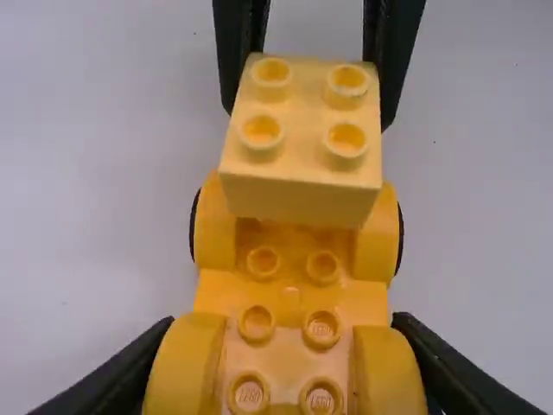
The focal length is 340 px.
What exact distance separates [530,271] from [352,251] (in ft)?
0.244

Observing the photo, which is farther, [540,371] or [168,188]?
[168,188]

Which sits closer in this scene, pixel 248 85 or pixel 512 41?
pixel 248 85

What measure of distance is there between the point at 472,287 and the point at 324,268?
0.195 feet

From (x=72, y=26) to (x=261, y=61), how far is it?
203 millimetres

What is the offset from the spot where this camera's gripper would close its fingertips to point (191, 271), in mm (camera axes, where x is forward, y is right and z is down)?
(21, -32, -13)

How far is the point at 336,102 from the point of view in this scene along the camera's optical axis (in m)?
0.072

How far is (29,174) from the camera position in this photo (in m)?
0.140

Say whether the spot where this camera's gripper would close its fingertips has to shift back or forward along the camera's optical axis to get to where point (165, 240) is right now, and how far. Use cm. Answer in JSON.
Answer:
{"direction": "forward", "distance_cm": 2.8}

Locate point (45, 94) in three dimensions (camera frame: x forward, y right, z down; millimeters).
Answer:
(170, -122, -59)

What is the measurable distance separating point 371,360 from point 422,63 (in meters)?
0.177

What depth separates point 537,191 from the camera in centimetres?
13.9

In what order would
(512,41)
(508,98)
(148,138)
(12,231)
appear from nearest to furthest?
(12,231), (148,138), (508,98), (512,41)

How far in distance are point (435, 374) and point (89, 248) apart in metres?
0.115

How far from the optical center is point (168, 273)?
0.115 metres

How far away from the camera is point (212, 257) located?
9.0 cm

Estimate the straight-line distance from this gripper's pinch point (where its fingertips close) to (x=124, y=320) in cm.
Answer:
5.2

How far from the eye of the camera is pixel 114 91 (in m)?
0.172

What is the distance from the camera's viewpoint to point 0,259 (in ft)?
0.386

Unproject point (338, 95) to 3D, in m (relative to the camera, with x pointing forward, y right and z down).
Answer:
(0.071, 0.011, -0.024)

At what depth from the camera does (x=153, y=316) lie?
0.107m

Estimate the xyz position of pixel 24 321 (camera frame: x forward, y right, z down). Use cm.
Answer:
(10.6, -8.2, 3.5)

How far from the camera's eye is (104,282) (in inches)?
4.46

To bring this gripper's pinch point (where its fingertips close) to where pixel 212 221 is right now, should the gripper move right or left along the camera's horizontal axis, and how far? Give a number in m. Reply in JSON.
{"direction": "left", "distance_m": 0.019}

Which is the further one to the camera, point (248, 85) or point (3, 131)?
point (3, 131)

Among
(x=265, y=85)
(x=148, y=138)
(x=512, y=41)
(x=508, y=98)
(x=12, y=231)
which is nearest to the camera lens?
(x=265, y=85)
